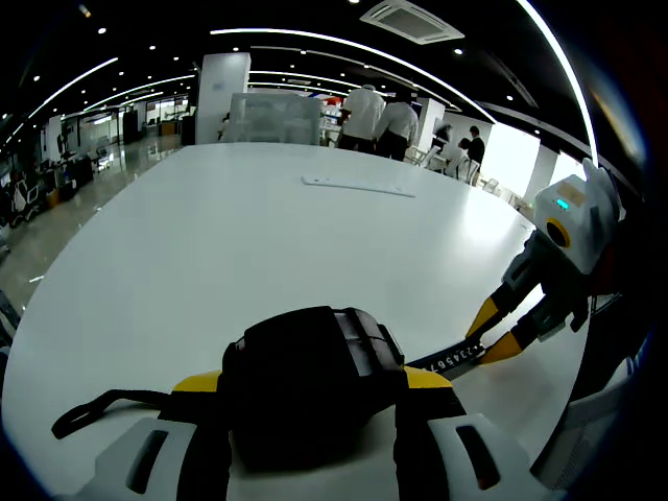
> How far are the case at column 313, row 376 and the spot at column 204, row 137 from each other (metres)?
A string stretched from the case at column 313, row 376 to the spot at column 204, row 137 would measure 4.732 m.
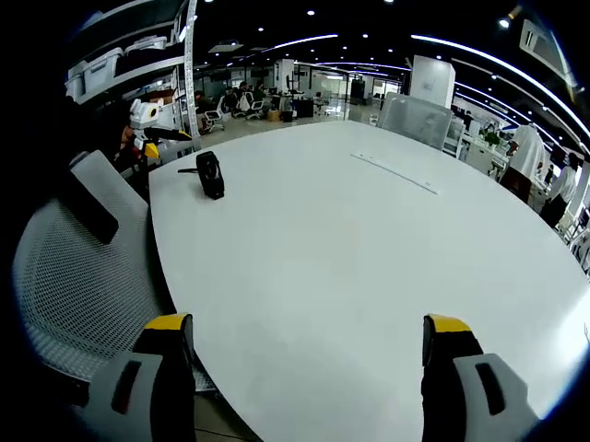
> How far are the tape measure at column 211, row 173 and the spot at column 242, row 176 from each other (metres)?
A string stretched from the tape measure at column 211, row 173 to the spot at column 242, row 176 would measure 0.106 m.
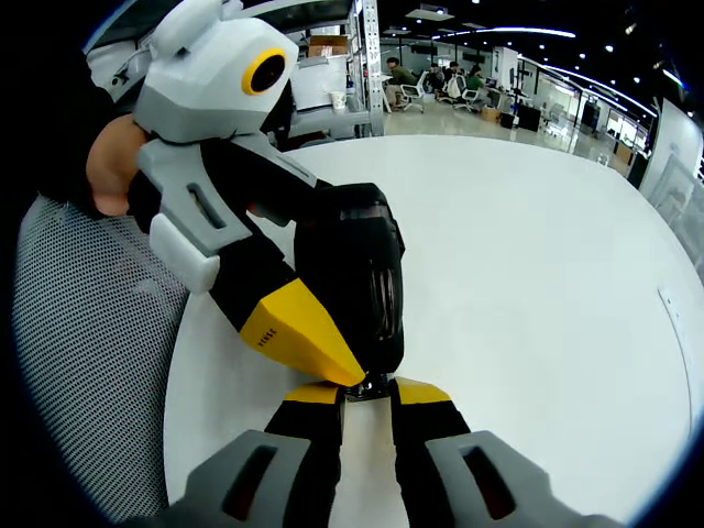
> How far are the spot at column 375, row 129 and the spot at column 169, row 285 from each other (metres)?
A string stretched from the spot at column 375, row 129 to the spot at column 169, row 285 would measure 0.860 m.
